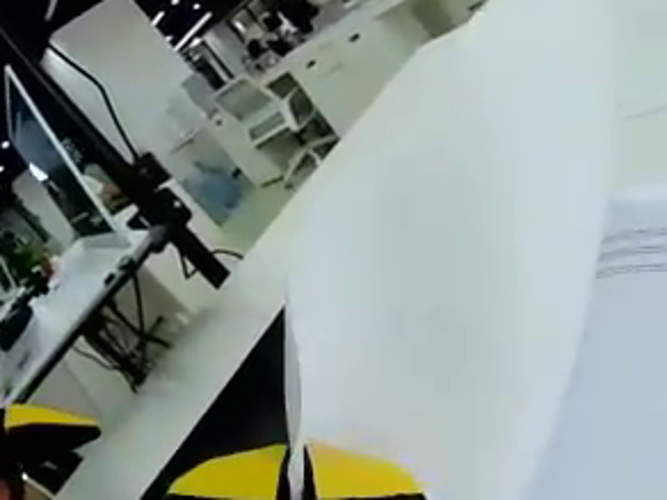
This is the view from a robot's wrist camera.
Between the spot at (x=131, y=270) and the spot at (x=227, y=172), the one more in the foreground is the spot at (x=131, y=270).
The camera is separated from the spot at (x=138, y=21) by 430 centimetres.
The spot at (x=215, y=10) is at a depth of 514 centimetres.
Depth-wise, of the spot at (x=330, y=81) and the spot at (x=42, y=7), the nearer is the spot at (x=330, y=81).
